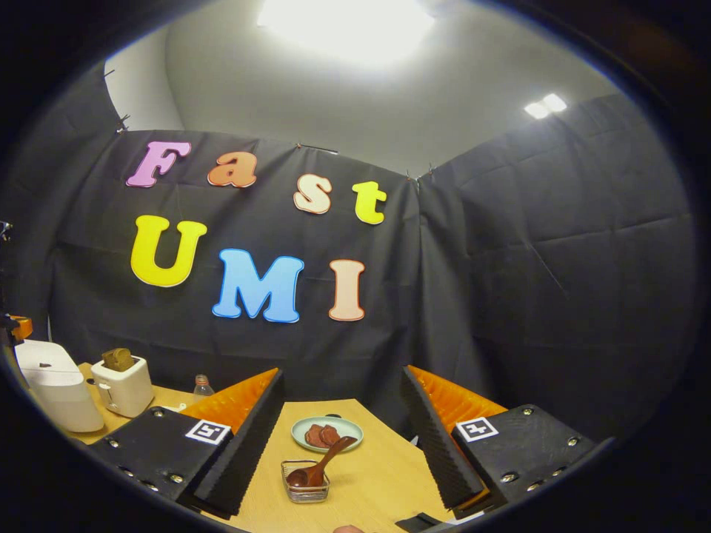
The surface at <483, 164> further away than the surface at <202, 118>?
No
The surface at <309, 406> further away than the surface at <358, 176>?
No
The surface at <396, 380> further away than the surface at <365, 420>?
Yes
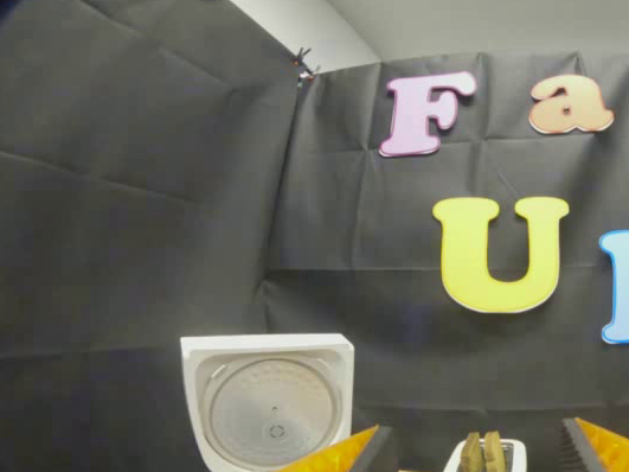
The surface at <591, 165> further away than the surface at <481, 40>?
No
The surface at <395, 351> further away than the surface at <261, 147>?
No
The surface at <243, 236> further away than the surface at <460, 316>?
Yes
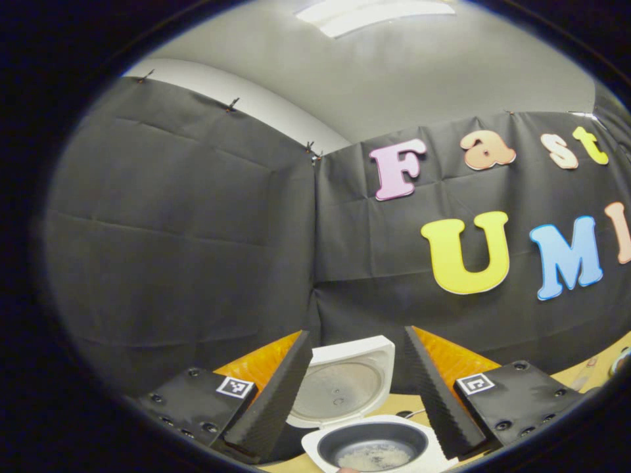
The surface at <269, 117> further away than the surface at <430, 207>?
Yes
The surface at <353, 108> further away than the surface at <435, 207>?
Yes
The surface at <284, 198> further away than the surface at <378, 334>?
Yes
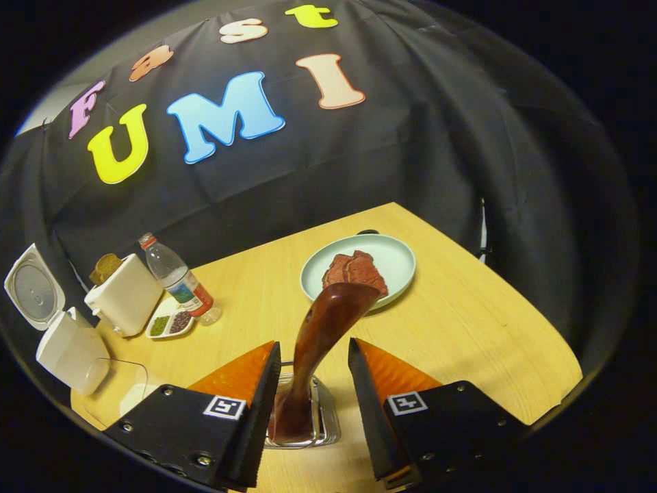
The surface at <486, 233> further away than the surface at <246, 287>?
Yes
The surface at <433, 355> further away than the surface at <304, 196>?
No
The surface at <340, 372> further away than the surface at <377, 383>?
Yes
